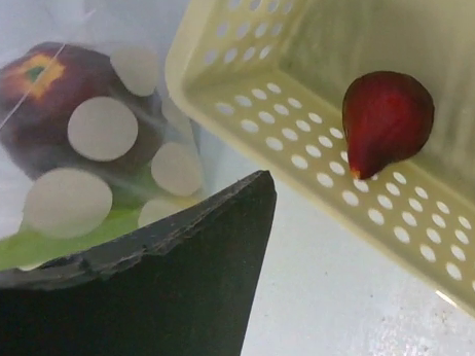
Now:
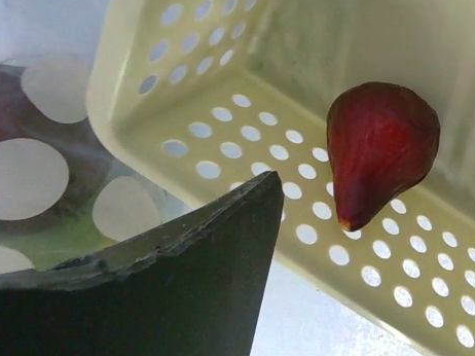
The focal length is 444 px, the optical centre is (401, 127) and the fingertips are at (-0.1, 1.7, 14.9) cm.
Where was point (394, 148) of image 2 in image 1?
[398, 120]
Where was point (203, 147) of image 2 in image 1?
[246, 112]
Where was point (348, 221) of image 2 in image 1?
[358, 171]
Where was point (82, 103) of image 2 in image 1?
[159, 69]
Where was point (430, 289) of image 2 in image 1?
[424, 235]
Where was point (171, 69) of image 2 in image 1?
[227, 49]
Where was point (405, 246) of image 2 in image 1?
[404, 204]
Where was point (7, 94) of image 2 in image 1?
[100, 66]
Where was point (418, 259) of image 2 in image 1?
[416, 214]
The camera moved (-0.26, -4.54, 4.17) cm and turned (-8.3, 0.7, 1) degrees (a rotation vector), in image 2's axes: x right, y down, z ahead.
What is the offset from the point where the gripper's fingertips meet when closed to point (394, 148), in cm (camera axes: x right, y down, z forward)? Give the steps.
In image 1: (398, 120)
Lens distortion: small
With the camera's turn undone = (398, 120) rotated by (8.3, -0.7, -1) degrees = (392, 55)
Parallax in y = 55 - 148 = -93 px
Pixels from centre = 55 - 127 = -72 px
Depth = (focal length · move down - pixels from centre · move ahead) / parallax = (444 · (-4.54) - (-72) · 4.17) / (-93) = (-2015.76 - (-300.24)) / (-93) = -1715.52 / (-93) = 18.4 cm
Right of the camera = (x - centre x) · depth / focal length = (394 - 401) · 18.4 / 444 = -0.3 cm
Down from the camera = (y - centre y) · depth / focal length = (148 - 127) · 18.4 / 444 = 0.9 cm
From the fingertips = (right, down, depth) - fingertips = (-0.3, 0.9, 18.4) - (-0.1, 1.7, 14.9) = (-0.2, -0.8, 3.5) cm
Between the fingers? no
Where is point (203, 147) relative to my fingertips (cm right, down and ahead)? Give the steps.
In image 1: (246, 112)
Lens distortion: small
With the camera's turn undone = (246, 112) rotated by (8.3, -0.7, -1) degrees = (237, 49)
Parallax in y = 49 - 147 = -98 px
Pixels from centre = 49 - 127 = -78 px
Depth = (focal length · move down - pixels from centre · move ahead) / parallax = (444 · (-4.54) - (-78) · 4.17) / (-98) = (-2015.76 - (-325.26)) / (-98) = -1690.5 / (-98) = 17.2 cm
Right of the camera = (x - centre x) · depth / focal length = (203 - 401) · 17.2 / 444 = -7.7 cm
Down from the camera = (y - centre y) · depth / focal length = (147 - 127) · 17.2 / 444 = 0.8 cm
From the fingertips = (right, down, depth) - fingertips = (-7.7, 0.8, 17.2) - (-0.1, 1.7, 14.9) = (-7.6, -0.9, 2.3) cm
Between the fingers? no
